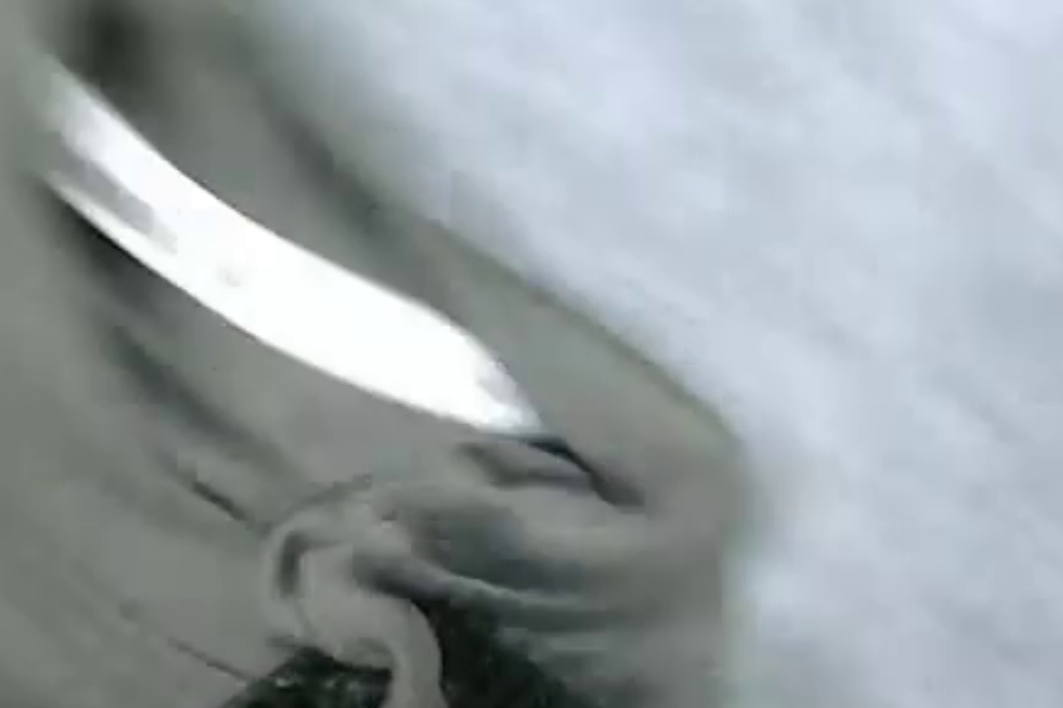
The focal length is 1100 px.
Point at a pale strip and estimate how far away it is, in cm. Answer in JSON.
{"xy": [273, 278], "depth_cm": 12.3}
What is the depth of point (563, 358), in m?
0.124
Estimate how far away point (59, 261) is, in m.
0.122
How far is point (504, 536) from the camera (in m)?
0.124
